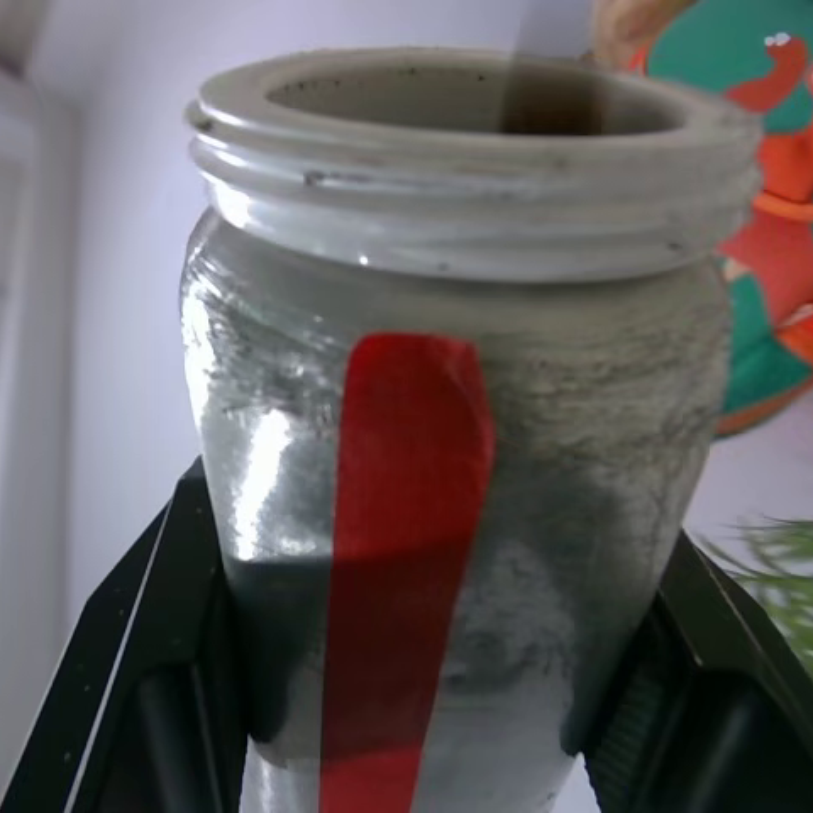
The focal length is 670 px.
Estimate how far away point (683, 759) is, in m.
0.063
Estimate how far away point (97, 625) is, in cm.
6.2
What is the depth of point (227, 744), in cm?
6.7
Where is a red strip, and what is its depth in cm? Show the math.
Pixel: (400, 605)
Endpoints: (333, 571), (461, 579)
Size in the image = √((461 − 333)² + (579 − 571)²) = 128 px
Physical size ≈ 1.1 cm
Depth = focal length × physical size ÷ size in the image = 670 × 1.1 ÷ 128 = 5.8 cm
